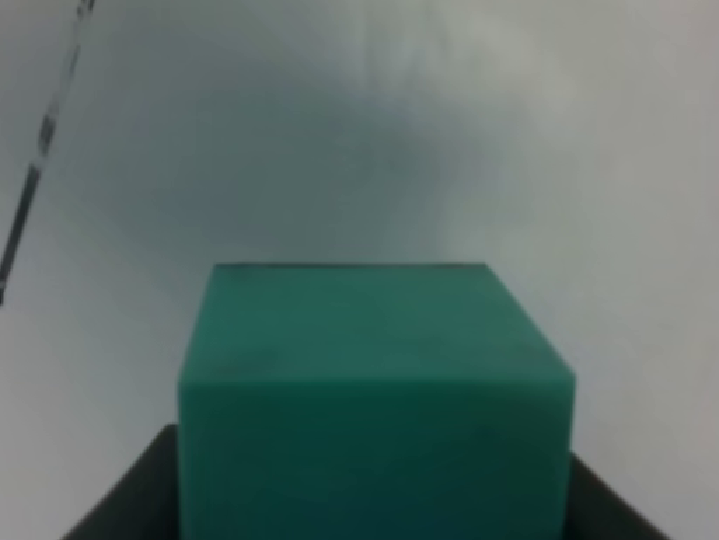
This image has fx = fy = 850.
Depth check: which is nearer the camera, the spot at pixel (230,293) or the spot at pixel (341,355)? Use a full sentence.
Weighing the spot at pixel (230,293) against the spot at pixel (341,355) for camera distance, the nearer is the spot at pixel (341,355).
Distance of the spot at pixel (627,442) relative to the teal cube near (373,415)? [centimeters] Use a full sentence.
Going straight from the teal cube near (373,415) to the spot at pixel (627,442) covers 16.1 centimeters.
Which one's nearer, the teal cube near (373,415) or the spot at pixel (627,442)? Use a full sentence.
In the comparison between the teal cube near (373,415) and the spot at pixel (627,442), the closer to the camera is the teal cube near (373,415).
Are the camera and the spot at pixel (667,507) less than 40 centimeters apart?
Yes
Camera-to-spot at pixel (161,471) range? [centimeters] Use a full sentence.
From the viewpoint of this photo, the spot at pixel (161,471) is 10.4 centimeters away.
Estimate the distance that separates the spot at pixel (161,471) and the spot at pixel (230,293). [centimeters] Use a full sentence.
The 3D distance between the spot at pixel (161,471) and the spot at pixel (230,293) comes to 2.6 centimeters.
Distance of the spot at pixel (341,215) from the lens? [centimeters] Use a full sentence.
From where the picture was taken, the spot at pixel (341,215) is about 20.8 centimeters away.
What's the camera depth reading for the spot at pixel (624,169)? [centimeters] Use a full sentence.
The spot at pixel (624,169) lies at roughly 20.7 centimeters from the camera.
